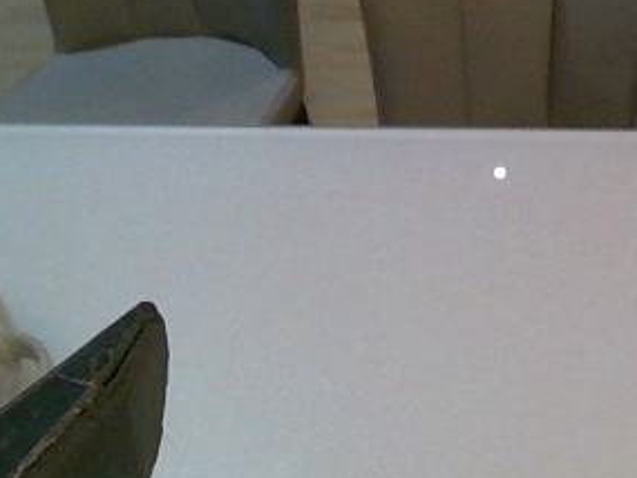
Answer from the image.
### distance point (197, 43) and point (557, 264)
I need it in m. Reply in plain English.
The actual distance between point (197, 43) and point (557, 264) is close to 1.073 meters.

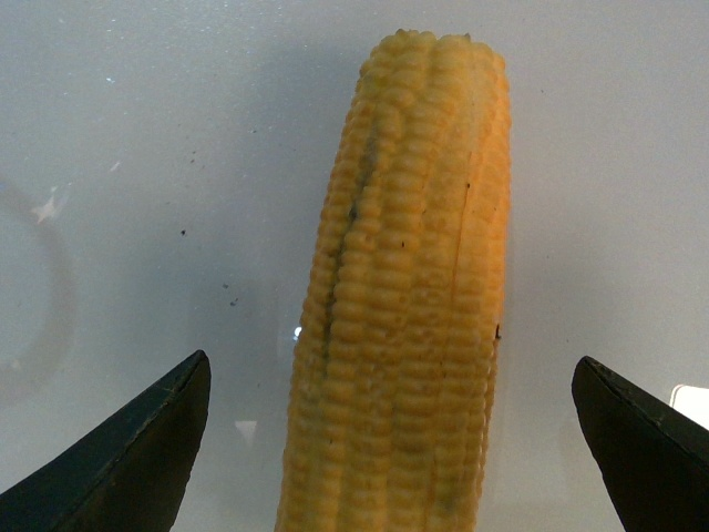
### distance point (609, 288) and point (137, 298)
I need it in m. Reply in plain English.
The actual distance between point (609, 288) and point (137, 298) is close to 0.150 meters.

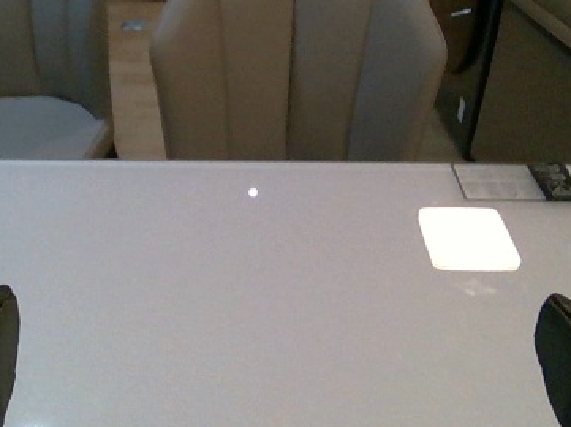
### distance point (133, 294) and point (285, 394)
I need it in m. Reply in plain English.
The actual distance between point (133, 294) and point (285, 394) is close to 0.180 meters.

